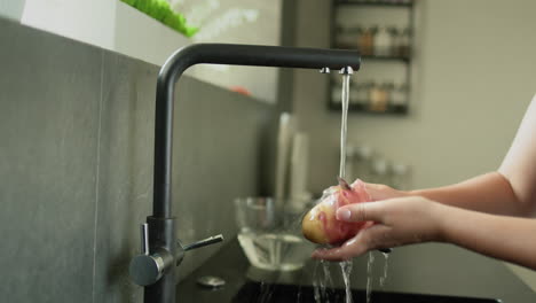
Q1. Which is further into the scene, the curved faucet spout or the wall shelf at pixel (370, 111)? Use a full sentence.
A1. Given the curved faucet spout and the wall shelf at pixel (370, 111), the farther one from the lens is the wall shelf.

Q2. For the spot at (273, 57) and the spot at (14, 153), whose distance to the camera is larger? Use a full sentence.
A2. As for the spot at (273, 57) and the spot at (14, 153), the farther away is the spot at (273, 57).

Q3. Now find how far the curved faucet spout at pixel (233, 60) is from the spot at (128, 130). Report lengths in centimeters. Use a full sentence.
A3. The spot at (128, 130) and the curved faucet spout at pixel (233, 60) sit about 19.4 centimeters from each other.

Q4. Can you measure the wall shelf at pixel (370, 111) to the spot at (479, 9) (centimeters)? Use a full sentence.
A4. In the real scene, the wall shelf at pixel (370, 111) and the spot at (479, 9) are separated by 66.1 centimeters, point to point.

Q5. which is nearer, the spot at (128, 130) or the spot at (479, 9)
Use a full sentence.
A5. Between the spot at (128, 130) and the spot at (479, 9), the one more in the foreground is the spot at (128, 130).

